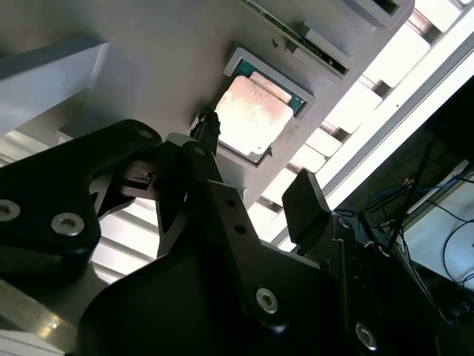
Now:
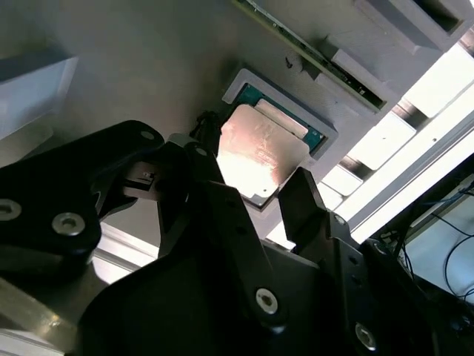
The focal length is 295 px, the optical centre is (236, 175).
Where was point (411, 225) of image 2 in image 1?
[407, 212]
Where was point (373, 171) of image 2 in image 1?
[350, 134]
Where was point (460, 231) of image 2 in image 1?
[456, 218]
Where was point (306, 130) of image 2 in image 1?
[290, 97]
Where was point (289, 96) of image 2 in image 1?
[276, 69]
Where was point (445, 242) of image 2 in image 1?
[442, 229]
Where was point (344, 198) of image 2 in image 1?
[326, 159]
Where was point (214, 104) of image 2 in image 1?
[217, 78]
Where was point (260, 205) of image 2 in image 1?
[256, 162]
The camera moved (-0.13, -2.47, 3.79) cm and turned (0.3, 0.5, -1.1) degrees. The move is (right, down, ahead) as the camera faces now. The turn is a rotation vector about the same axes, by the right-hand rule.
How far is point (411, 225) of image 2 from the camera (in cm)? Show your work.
Same point in image 1: (407, 212)
Lens distortion: small
Without the rotation = (407, 212) rotated by (-0.3, -0.5, 1.1) degrees = (403, 217)
Parallax in x = 403 - 411 = -8 px, too small to triangulate
Depth: about 96.3 cm
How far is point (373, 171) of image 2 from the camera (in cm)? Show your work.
Same point in image 1: (350, 134)
Lens distortion: small
Without the rotation = (350, 134) rotated by (-0.3, -0.5, 1.1) degrees = (348, 138)
Parallax in y = 138 - 171 = -33 px
Pixels from centre = 138 - 175 = -37 px
Depth = (focal length * move down - pixels from centre * move ahead) / parallax = (295 * (-2.47) - (-37) * 3.79) / (-33) = (-728.65 - (-140.23)) / (-33) = -588.42 / (-33) = 17.8 cm
